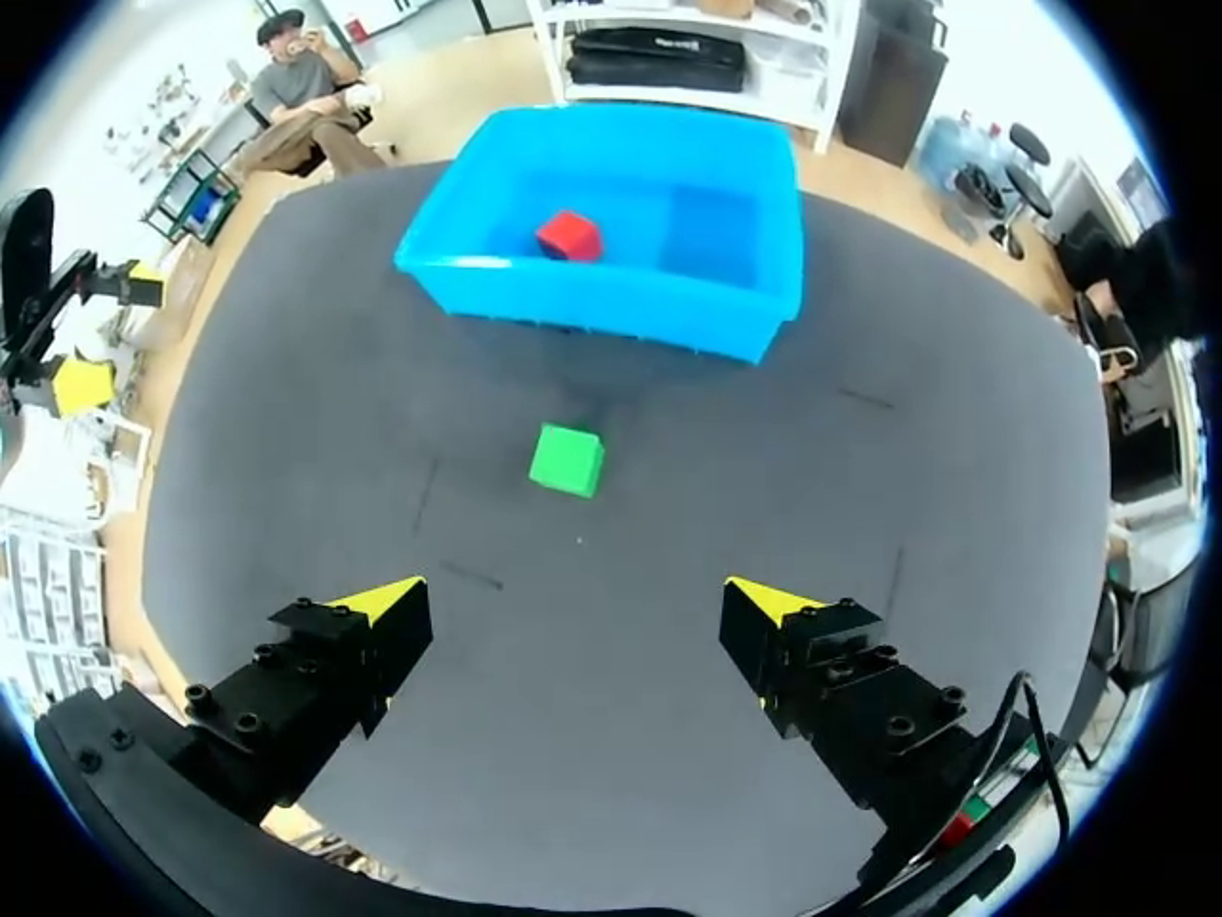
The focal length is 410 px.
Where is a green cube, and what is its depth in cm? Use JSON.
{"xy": [566, 463], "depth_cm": 20.4}
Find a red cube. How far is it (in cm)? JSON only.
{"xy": [566, 237], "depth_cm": 23.4}
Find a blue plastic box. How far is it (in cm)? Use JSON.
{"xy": [690, 190], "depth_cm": 26.6}
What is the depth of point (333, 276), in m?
0.31
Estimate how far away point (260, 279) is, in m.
0.34
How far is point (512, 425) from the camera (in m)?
0.24
